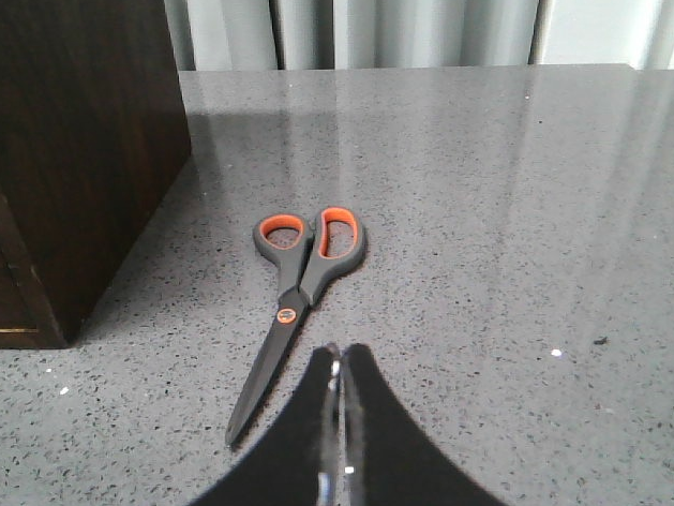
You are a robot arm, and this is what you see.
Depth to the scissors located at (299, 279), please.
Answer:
12.8 inches.
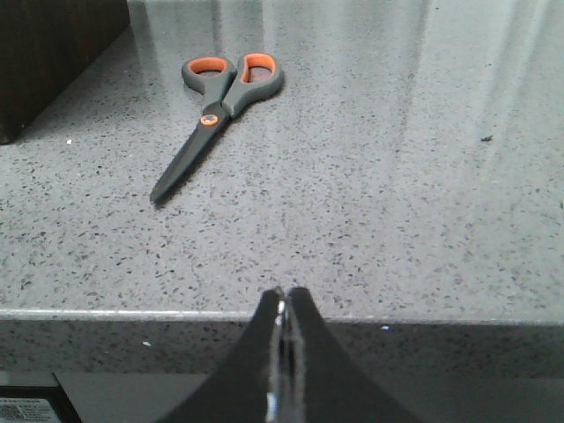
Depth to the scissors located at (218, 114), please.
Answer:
11.0 inches.
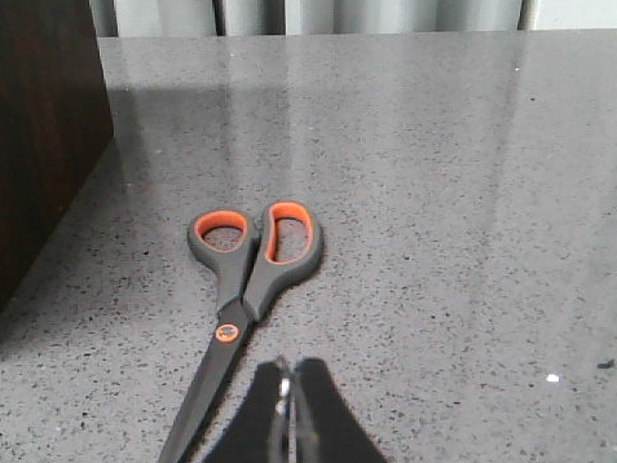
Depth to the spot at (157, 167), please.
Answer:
17.7 inches.
